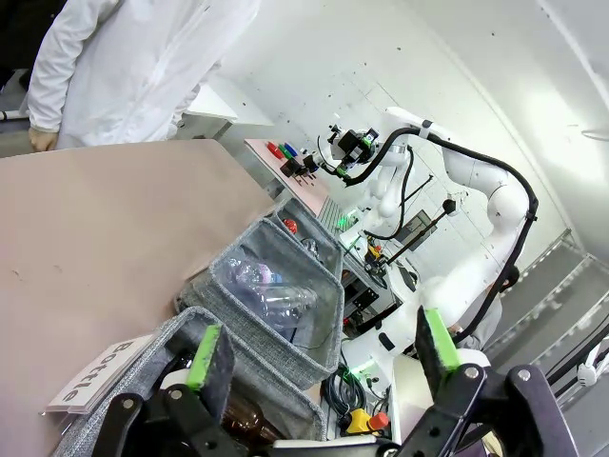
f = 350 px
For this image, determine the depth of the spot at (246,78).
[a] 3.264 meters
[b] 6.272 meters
[a]
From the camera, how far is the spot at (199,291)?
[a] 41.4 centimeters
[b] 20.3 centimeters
[a]
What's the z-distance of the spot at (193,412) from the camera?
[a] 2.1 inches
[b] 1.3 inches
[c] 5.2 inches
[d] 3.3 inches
[d]
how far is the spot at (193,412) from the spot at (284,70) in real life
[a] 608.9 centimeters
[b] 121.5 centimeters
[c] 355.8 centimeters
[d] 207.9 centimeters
[c]
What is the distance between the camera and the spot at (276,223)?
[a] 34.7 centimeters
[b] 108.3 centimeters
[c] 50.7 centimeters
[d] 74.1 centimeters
[d]
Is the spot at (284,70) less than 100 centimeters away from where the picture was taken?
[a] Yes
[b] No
[b]
